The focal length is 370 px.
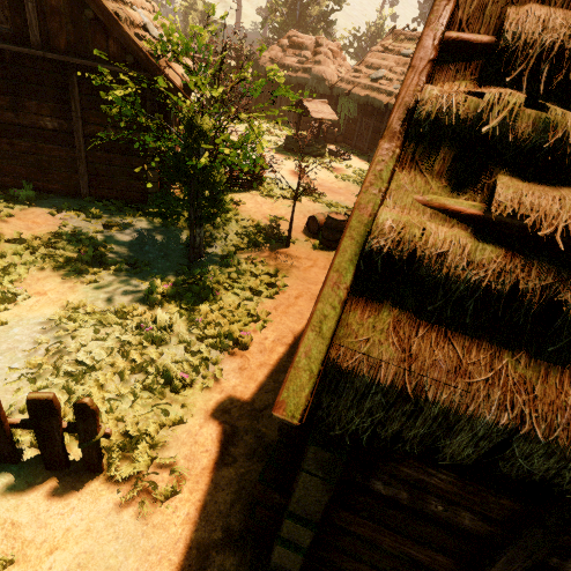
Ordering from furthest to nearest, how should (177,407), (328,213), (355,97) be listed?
(355,97), (328,213), (177,407)

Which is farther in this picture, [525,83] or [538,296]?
[525,83]

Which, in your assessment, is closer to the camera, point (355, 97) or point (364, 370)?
point (364, 370)

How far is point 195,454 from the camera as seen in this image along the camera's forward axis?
5299 mm

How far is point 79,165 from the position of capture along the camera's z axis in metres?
11.0

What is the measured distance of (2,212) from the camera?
967 centimetres

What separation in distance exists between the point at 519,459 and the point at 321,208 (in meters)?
13.1

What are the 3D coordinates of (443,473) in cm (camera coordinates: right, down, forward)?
(124, 147, 284)

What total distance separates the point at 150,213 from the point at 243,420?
19.3ft

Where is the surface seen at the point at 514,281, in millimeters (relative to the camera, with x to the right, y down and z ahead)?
(1353, -25, 2093)

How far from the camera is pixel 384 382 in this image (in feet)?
7.20

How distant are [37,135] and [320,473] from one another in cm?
1179

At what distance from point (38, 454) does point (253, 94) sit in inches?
316

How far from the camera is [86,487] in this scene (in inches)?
187

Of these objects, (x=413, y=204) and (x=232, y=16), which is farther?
(x=232, y=16)

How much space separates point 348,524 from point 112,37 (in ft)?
39.0

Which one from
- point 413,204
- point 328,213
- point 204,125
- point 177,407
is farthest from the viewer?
point 328,213

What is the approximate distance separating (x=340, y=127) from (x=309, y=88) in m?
3.65

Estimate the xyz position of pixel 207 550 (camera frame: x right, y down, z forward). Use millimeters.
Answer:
(-882, 3050, 4353)

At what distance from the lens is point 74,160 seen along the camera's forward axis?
11.0 m

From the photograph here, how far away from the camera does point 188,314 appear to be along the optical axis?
7.82 meters

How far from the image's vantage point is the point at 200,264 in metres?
9.92

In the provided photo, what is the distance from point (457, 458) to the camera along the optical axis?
2255 millimetres
